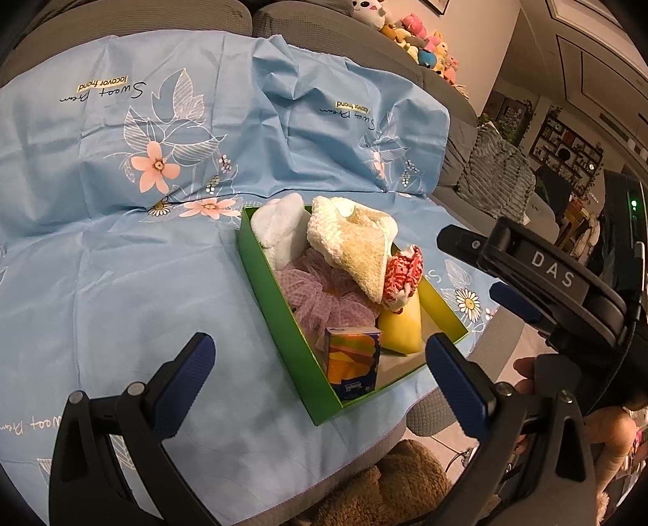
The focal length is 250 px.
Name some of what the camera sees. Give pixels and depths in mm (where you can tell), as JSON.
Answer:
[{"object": "green box", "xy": [261, 277], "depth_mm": 277}, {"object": "tissue pack", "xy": [353, 362], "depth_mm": 219}, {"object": "yellow sponge", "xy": [402, 327], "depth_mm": 278}, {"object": "purple mesh puff", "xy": [322, 298]}, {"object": "blue flowered cloth", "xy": [115, 261], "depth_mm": 274}, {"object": "white cloth", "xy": [280, 228], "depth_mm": 293}]

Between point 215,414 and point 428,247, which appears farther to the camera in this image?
point 428,247

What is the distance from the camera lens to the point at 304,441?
0.198 metres

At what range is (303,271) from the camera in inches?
10.35

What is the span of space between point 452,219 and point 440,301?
51.9 centimetres

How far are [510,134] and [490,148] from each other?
3.168 meters

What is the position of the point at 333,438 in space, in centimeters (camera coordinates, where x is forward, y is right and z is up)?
(20.9, 0.9, -17.5)

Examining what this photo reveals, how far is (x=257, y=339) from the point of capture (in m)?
0.265

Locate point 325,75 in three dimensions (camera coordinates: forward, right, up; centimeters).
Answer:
(45.9, 0.5, 42.5)

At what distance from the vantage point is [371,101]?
543 millimetres

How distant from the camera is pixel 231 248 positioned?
0.355 meters

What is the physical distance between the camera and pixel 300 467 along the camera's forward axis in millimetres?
178

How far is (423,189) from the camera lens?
0.740 m

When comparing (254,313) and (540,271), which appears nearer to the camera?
(540,271)

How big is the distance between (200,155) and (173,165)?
5.1 centimetres

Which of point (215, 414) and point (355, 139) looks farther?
point (355, 139)

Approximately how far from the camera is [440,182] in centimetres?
98.8

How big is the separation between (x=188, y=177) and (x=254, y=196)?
0.497ft
